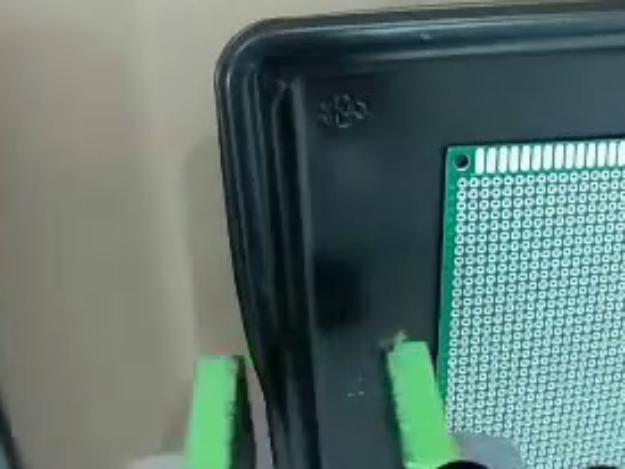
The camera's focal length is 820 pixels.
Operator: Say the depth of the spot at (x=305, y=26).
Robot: 124 millimetres.
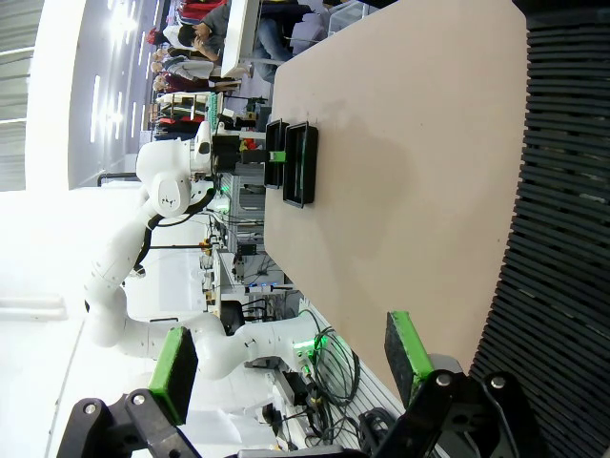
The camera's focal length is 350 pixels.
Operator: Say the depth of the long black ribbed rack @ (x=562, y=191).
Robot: 228 millimetres.
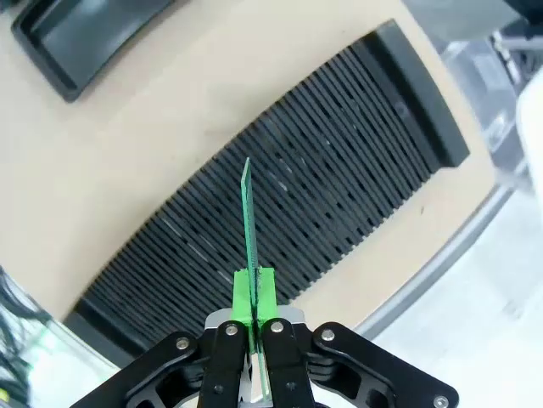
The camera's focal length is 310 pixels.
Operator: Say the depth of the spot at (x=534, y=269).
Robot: 781 millimetres.
